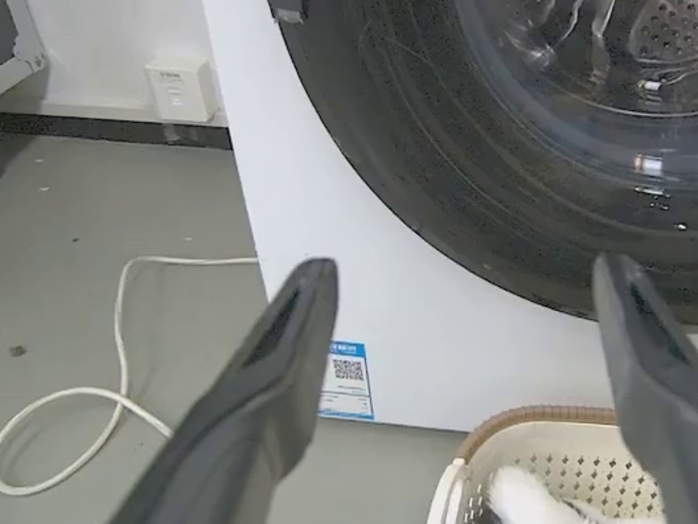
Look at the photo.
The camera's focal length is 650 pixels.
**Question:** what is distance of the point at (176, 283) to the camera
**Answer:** 91.1 cm

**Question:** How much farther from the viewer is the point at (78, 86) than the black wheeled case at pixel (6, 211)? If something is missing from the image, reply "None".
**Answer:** None

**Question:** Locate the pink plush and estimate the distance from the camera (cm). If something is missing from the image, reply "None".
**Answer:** None

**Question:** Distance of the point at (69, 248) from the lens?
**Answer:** 100.8 cm

